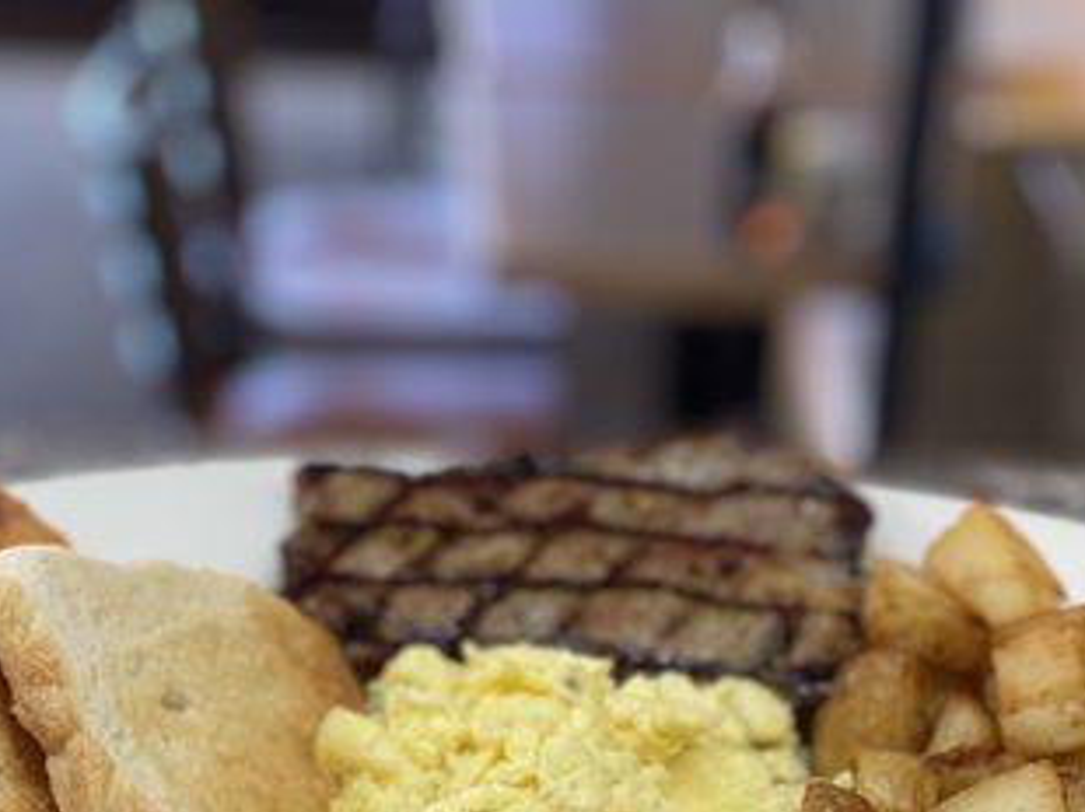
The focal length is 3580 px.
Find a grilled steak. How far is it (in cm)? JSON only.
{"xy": [593, 561], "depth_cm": 65.2}
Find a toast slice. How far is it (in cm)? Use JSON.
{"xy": [176, 761], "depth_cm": 55.5}
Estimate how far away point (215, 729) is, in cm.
57.1
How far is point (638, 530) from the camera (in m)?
0.66
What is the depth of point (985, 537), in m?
0.62
